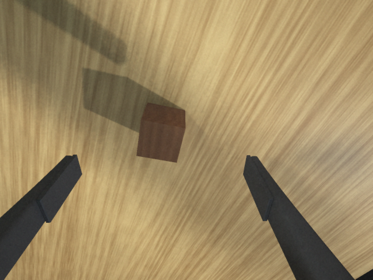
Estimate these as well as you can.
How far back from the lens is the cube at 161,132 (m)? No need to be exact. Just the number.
0.16
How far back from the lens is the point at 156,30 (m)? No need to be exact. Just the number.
0.15
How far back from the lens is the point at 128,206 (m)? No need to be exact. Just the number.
0.25
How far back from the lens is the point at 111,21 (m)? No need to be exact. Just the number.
0.15
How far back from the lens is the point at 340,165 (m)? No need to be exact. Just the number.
0.22
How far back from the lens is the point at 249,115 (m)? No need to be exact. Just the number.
0.19
